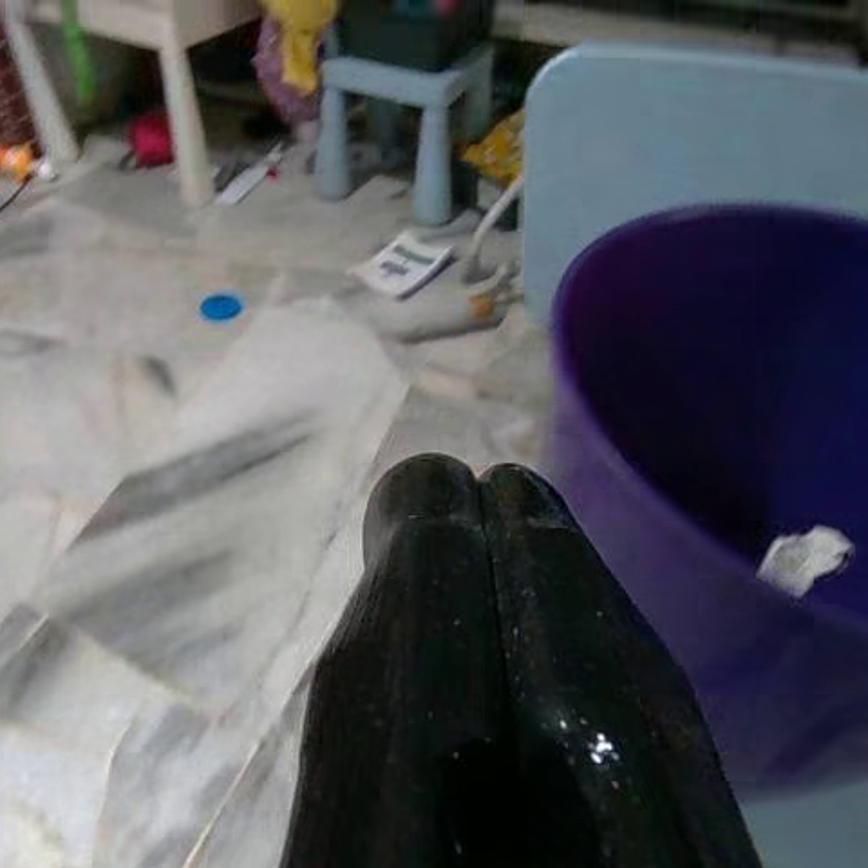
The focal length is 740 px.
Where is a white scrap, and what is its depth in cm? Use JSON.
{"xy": [803, 556], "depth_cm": 39.8}
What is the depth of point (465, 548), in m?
0.070
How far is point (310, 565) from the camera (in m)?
0.935
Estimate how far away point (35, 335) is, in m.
1.224
